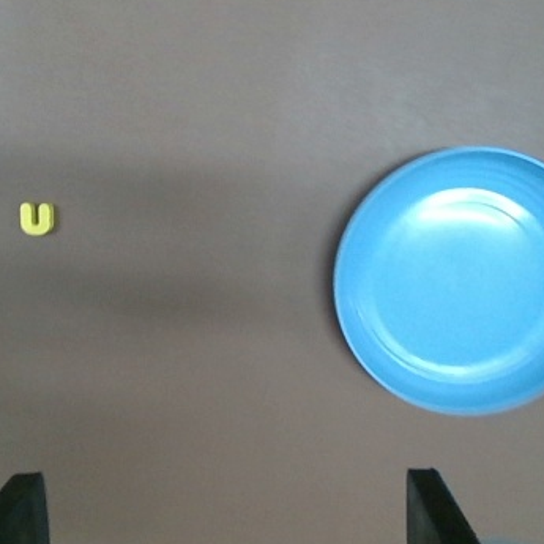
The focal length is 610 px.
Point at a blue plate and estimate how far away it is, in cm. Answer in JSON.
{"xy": [473, 262], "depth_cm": 46.0}
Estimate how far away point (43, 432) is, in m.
0.504
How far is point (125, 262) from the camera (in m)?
0.477
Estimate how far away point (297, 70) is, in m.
0.447
